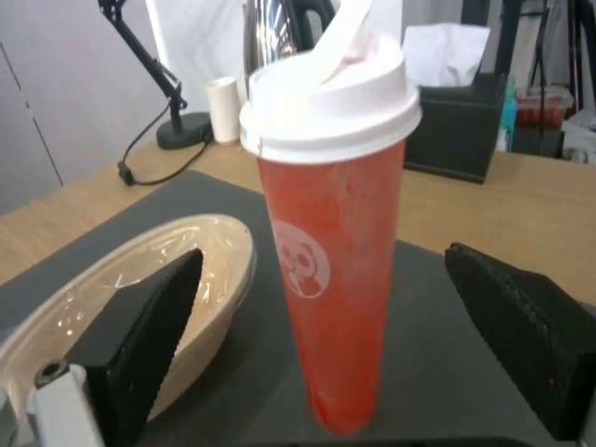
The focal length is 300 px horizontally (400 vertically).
Estimate the camera's range to the point at (200, 33).
34.3 inches
Estimate the camera's range to the bowl at (217, 249).
11.9 inches
Estimate the camera's range to the point at (367, 148).
4.6 inches
Estimate the camera's range to the cup at (335, 249).
5.5 inches
Estimate the camera's range to the point at (564, 80).
75.9 inches
Estimate the camera's range to the point at (305, 397).
9.7 inches
Give the depth of the point at (355, 359) relative to the camera.
6.9 inches
When you look at this picture and think about how far things are from the camera, which would you say is nearer, the point at (51, 275) or the point at (276, 411)?
The point at (276, 411)
